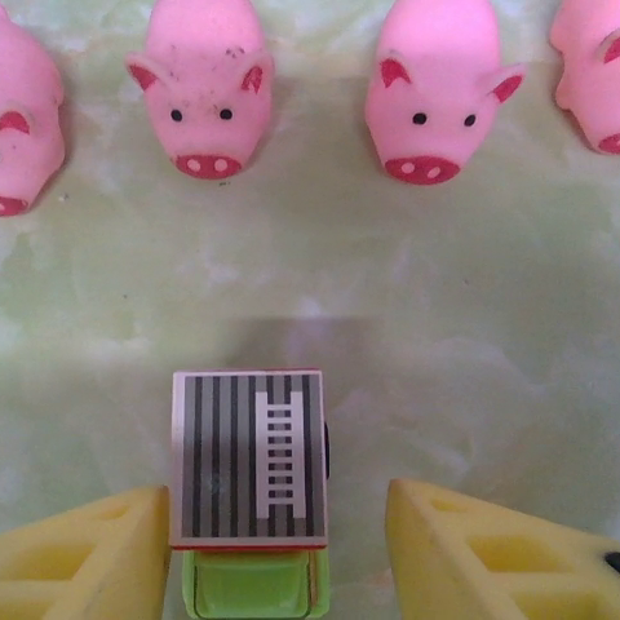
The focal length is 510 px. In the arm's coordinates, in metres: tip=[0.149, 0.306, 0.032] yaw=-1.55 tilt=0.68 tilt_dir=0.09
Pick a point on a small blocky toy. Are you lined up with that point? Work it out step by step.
Small blocky toy: at (248, 452)
Going straight down, the gripper lands at: (280, 507)
Offset right in the picture ≈ -0.005 m
Offset up in the picture ≈ 0.010 m
Picture right, in the arm's axes = (cos(yaw), sin(yaw)) = (cos(-1.55), sin(-1.55)) = (0.021, -1.000)
Picture up, in the arm's axes = (-sin(yaw), cos(yaw)) = (1.000, 0.021)
Move = offset right × picture right + offset up × picture up = -0.005 × (0.021, -1.000) + 0.010 × (1.000, 0.021) = (0.010, 0.005) m
New position = tip + move = (0.149, 0.306) + (0.010, 0.005) = (0.159, 0.311) m
Length of the move = √(0.010² + 0.005²) = 0.011 m
Lined up (within 0.02 m)? 0.011 < 0.02, so yes
